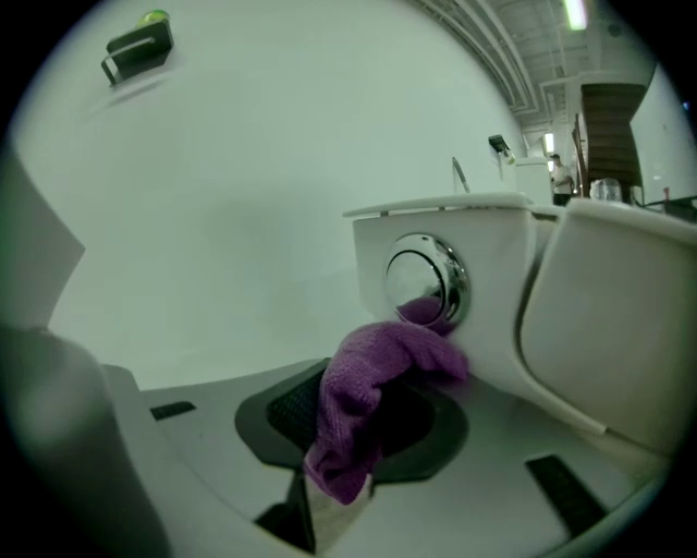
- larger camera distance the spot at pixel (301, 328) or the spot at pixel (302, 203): The spot at pixel (301, 328).
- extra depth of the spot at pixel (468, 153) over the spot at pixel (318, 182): 11 in.
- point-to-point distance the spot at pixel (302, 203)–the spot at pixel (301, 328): 11 in.
